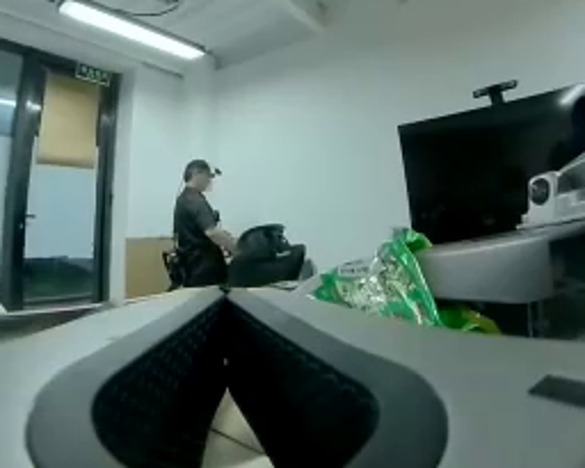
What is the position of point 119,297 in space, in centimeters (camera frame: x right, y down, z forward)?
(-148.8, 63.5, 293.0)

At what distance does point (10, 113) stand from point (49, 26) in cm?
81.2

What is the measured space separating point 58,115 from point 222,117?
1632mm

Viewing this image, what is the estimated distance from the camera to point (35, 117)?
2.281m

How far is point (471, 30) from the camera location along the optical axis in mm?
2168

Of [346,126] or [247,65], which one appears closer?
[346,126]

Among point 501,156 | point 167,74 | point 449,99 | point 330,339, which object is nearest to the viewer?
point 330,339

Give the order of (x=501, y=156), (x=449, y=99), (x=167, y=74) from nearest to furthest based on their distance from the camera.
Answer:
(x=501, y=156) < (x=449, y=99) < (x=167, y=74)

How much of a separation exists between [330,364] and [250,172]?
321.1 centimetres

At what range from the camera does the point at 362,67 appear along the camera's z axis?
2.602m

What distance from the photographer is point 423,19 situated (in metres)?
2.312

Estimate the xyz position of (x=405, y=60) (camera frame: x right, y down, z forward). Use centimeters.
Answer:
(92.9, -128.9, 243.1)

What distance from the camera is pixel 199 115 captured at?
10.777 feet

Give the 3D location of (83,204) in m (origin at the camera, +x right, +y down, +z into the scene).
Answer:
(-1.832, -0.173, 2.744)

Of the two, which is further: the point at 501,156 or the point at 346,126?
the point at 346,126

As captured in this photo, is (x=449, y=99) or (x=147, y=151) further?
(x=147, y=151)

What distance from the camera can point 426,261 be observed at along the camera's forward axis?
6.98 inches

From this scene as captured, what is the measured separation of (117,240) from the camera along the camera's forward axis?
2912 millimetres

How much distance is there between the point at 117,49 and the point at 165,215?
167.4 cm

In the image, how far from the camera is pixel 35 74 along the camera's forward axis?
220.4 cm

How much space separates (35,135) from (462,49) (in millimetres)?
3498

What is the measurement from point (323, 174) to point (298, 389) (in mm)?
2821

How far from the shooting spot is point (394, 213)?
8.531 feet
